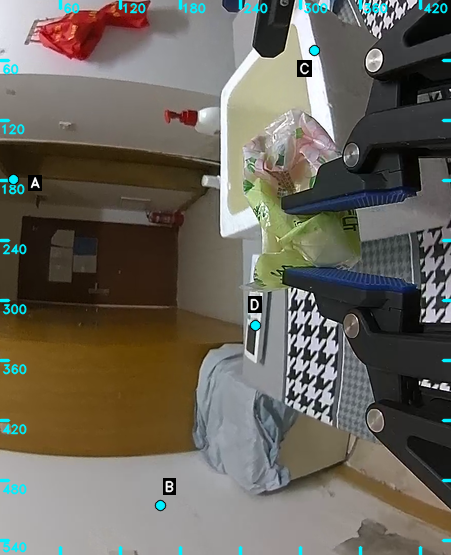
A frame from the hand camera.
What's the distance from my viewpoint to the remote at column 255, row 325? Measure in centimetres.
54.5 cm.
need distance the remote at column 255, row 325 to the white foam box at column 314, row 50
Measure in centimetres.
44.7 cm.
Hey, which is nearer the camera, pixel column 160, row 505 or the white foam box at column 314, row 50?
The white foam box at column 314, row 50.
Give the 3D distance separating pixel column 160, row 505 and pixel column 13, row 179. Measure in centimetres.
295.8 cm.
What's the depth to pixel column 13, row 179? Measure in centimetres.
244.1 cm.
